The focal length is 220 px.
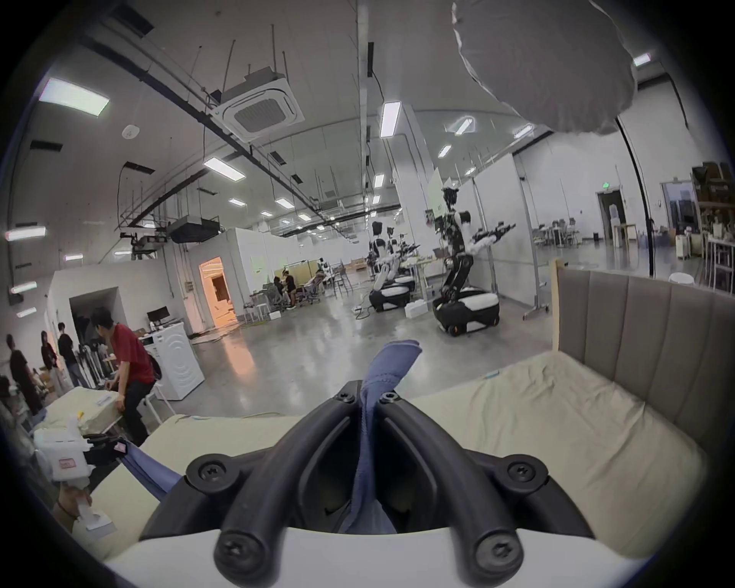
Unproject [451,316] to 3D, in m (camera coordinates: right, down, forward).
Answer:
(0.851, 0.219, 2.085)

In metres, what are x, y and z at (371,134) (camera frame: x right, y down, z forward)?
(0.137, -5.001, 5.605)

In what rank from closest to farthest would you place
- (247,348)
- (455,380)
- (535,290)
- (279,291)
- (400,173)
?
1. (455,380)
2. (535,290)
3. (247,348)
4. (400,173)
5. (279,291)

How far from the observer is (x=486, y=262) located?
2.98 m

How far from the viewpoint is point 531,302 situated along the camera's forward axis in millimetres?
2063

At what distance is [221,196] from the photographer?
6.53m

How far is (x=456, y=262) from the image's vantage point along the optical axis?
7.080ft

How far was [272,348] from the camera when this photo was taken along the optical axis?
3.29 meters

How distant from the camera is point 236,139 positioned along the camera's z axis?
3.04 m

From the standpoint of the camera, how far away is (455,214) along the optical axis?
192.4cm

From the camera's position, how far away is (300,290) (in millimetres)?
6696

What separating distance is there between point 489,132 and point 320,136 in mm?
6171

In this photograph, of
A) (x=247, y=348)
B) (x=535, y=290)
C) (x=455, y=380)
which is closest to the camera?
(x=455, y=380)

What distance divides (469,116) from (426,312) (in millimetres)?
7232

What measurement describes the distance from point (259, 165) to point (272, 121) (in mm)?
2001

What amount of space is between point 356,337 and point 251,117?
11.195 ft

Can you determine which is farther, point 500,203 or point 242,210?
point 242,210

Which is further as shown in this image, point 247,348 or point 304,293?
point 304,293

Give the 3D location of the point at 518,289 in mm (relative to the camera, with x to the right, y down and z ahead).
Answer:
(1888, -63, 2305)

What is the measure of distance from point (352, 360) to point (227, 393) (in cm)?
148.7

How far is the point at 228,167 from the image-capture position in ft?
10.57

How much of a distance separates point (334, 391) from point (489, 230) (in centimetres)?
278.7

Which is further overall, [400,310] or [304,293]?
[304,293]
